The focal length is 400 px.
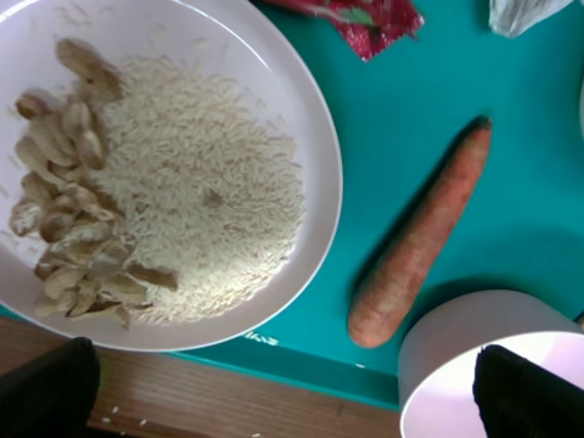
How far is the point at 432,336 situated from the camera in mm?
214

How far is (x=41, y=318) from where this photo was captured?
20.0 centimetres

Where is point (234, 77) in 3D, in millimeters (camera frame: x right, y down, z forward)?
(-24, -58, 161)

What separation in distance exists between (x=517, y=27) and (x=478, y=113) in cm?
3.8

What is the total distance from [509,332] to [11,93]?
24.5 centimetres

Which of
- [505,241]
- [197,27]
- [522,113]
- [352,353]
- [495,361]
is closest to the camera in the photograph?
[495,361]

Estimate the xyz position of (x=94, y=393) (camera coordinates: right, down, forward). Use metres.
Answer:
(-0.048, 0.042, 0.095)

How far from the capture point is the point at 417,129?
0.592 feet

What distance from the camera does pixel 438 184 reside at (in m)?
0.18

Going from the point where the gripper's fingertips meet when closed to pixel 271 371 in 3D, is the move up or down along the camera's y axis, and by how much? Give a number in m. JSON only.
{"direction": "down", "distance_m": 0.058}

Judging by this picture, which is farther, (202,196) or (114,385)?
(114,385)

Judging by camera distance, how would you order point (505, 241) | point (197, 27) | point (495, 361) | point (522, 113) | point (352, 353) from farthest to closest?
point (352, 353)
point (505, 241)
point (522, 113)
point (197, 27)
point (495, 361)

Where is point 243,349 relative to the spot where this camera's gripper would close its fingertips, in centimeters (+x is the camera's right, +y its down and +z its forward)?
(-2.7, 4.4, 14.1)

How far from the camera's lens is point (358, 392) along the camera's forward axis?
0.827 ft

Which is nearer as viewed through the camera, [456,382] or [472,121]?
[472,121]

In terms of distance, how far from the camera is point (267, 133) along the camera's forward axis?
17.3cm

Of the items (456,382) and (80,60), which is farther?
(456,382)

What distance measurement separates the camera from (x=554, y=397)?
69 mm

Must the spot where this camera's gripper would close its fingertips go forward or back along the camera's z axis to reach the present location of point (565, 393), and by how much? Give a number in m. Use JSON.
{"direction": "back", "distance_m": 0.026}

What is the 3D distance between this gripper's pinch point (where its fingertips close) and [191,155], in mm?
110

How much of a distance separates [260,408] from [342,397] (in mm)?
64

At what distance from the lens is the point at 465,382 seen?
26.5cm

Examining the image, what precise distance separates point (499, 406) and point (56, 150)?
0.18 m

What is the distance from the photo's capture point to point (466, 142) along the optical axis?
0.18 metres

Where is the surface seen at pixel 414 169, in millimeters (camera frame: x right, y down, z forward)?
(59, -24, 190)

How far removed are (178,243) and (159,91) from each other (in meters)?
0.07

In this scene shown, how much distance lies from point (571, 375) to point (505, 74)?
185 mm
